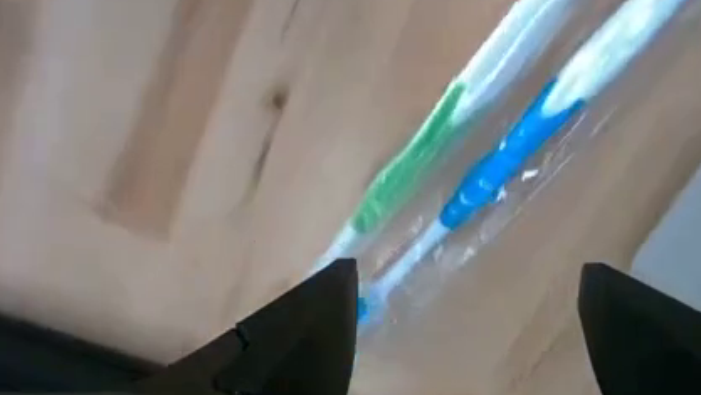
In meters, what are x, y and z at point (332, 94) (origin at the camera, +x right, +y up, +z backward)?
(-0.005, 0.033, -0.181)

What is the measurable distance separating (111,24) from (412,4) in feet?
0.305

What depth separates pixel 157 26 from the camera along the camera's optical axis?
17.8 centimetres

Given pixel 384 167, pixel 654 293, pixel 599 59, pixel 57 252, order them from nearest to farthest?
pixel 654 293 → pixel 599 59 → pixel 384 167 → pixel 57 252

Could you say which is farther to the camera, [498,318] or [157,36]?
[498,318]

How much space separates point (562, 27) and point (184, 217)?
143 mm

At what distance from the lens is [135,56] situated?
0.182 meters

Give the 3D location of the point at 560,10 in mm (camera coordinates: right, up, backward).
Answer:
(65, 58, -160)

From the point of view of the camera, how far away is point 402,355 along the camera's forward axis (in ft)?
0.710

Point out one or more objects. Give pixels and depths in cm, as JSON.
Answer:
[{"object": "loose toothbrushes", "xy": [533, 147], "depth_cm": 17.5}]

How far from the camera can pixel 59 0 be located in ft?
0.584

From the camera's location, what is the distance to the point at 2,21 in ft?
0.596

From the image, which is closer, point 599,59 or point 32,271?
point 599,59

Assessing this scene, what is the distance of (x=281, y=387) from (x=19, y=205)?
6.97 inches

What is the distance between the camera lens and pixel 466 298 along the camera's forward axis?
20.5 centimetres

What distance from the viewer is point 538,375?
0.215 meters

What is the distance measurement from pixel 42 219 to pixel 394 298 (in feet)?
0.417

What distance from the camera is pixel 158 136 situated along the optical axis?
191mm
